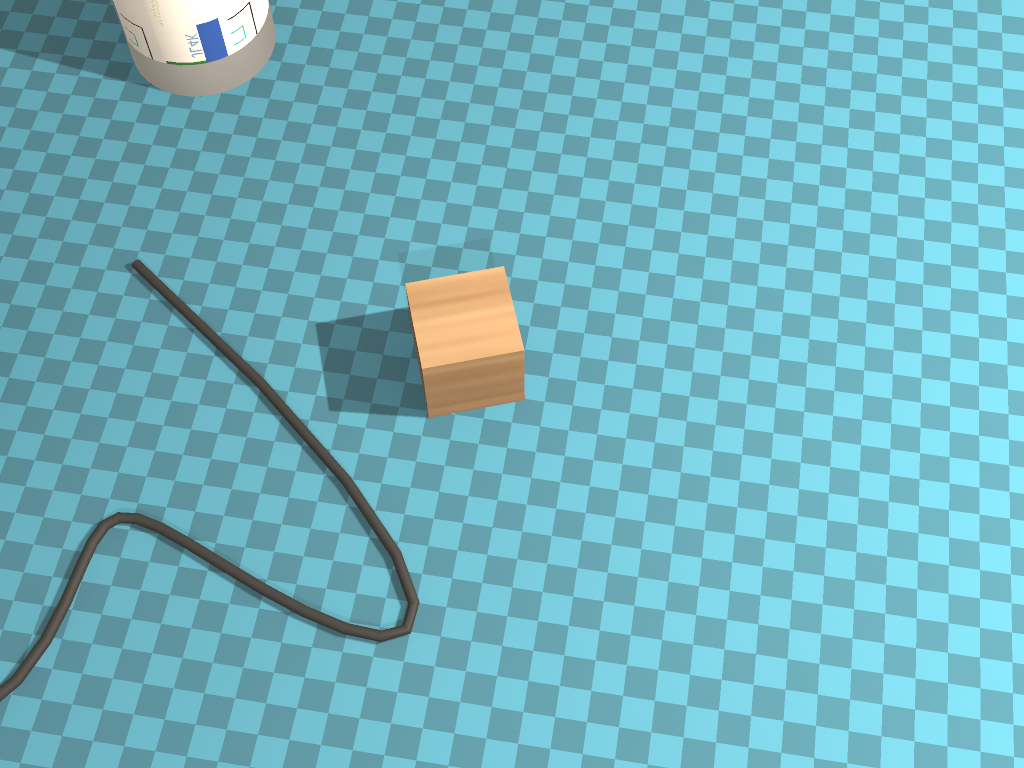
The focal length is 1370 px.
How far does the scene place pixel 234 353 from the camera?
1.319 feet

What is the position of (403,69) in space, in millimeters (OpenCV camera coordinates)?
(-36, -106, 460)

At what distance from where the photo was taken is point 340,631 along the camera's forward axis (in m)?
0.361

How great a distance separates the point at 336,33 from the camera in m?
0.468

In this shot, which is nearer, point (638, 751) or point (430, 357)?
point (638, 751)

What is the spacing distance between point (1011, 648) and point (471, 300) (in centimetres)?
17.1

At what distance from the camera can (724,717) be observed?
13.79 inches

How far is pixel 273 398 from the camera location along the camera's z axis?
394mm

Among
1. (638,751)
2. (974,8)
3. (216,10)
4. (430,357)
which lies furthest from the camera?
(974,8)

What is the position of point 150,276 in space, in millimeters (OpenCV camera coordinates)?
(-110, -33, 416)

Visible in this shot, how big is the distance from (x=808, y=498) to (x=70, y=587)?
20.3 centimetres

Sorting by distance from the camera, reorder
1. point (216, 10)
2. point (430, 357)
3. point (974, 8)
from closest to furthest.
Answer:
1. point (430, 357)
2. point (216, 10)
3. point (974, 8)

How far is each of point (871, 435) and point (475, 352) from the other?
0.381ft

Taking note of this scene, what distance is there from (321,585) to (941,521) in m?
0.171

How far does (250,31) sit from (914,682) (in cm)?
28.4

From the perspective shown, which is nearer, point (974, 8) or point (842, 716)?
point (842, 716)

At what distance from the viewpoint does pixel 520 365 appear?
379 millimetres

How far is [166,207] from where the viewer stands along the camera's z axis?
432mm

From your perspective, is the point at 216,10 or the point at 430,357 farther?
the point at 216,10

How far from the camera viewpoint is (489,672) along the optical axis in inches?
14.05

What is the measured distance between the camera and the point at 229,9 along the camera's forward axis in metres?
0.429

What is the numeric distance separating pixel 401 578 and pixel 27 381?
0.424 feet

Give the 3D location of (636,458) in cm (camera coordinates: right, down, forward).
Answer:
(3.5, 2.1, 38.7)
